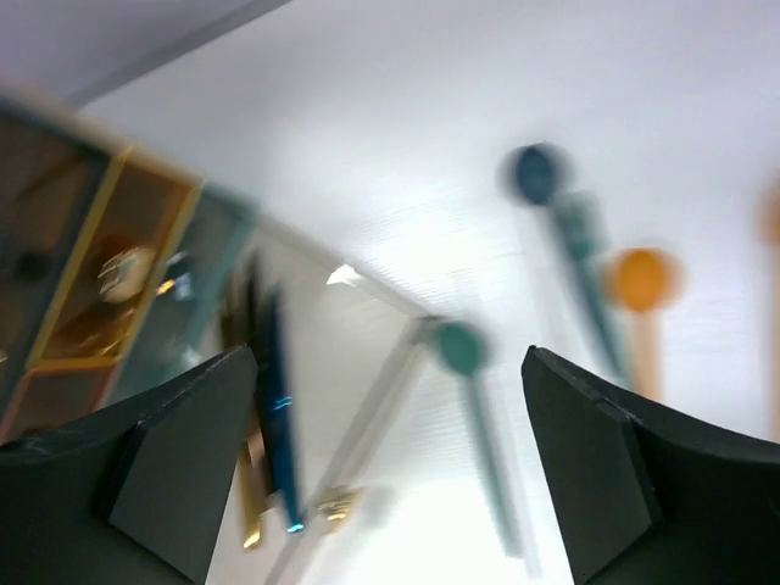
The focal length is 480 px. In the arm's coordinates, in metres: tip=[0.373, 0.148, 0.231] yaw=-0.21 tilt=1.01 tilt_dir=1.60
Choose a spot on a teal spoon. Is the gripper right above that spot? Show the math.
Teal spoon: pixel (461, 347)
Where the gripper would land: (499, 348)
Error right in the picture ≈ -0.029 m
Error up in the picture ≈ 0.000 m
Picture right, in the arm's axes = (cos(yaw), sin(yaw)) = (cos(-0.21), sin(-0.21)) = (0.978, -0.208)
Picture up, in the arm's axes = (-sin(yaw), cos(yaw)) = (0.208, 0.978)
Move = error right × picture right + error up × picture up = -0.029 × (0.978, -0.208) + 0.000 × (0.208, 0.978) = (-0.028, 0.006) m
Target = tip + move = (0.373, 0.148) + (-0.028, 0.006) = (0.345, 0.154) m
Length of the move = √((-0.028)² + 0.006²) = 0.029 m
Lined up (within 0.02 m)? 0.029 ≥ 0.02, so no
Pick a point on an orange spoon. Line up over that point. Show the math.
Orange spoon: pixel (636, 278)
Where the gripper would land: (499, 348)
Error right in the picture ≈ 0.097 m
Error up in the picture ≈ 0.048 m
Picture right, in the arm's axes = (cos(yaw), sin(yaw)) = (cos(-0.21), sin(-0.21)) = (0.978, -0.208)
Picture up, in the arm's axes = (-sin(yaw), cos(yaw)) = (0.208, 0.978)
Move = error right × picture right + error up × picture up = 0.097 × (0.978, -0.208) + 0.048 × (0.208, 0.978) = (0.105, 0.027) m
Target = tip + move = (0.373, 0.148) + (0.105, 0.027) = (0.478, 0.175) m
Length of the move = √(0.105² + 0.027²) = 0.108 m
Lined up before the move (within 0.02 m)? 0.108 ≥ 0.02, so no
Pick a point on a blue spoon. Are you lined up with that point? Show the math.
Blue spoon: pixel (533, 171)
Where the gripper would land: (499, 348)
Error right in the picture ≈ 0.029 m
Error up in the picture ≈ 0.135 m
Picture right, in the arm's axes = (cos(yaw), sin(yaw)) = (cos(-0.21), sin(-0.21)) = (0.978, -0.208)
Picture up, in the arm's axes = (-sin(yaw), cos(yaw)) = (0.208, 0.978)
Move = error right × picture right + error up × picture up = 0.029 × (0.978, -0.208) + 0.135 × (0.208, 0.978) = (0.056, 0.126) m
Target = tip + move = (0.373, 0.148) + (0.056, 0.126) = (0.429, 0.274) m
Length of the move = √(0.056² + 0.126²) = 0.138 m
Lined up (within 0.02 m)? 0.138 ≥ 0.02, so no
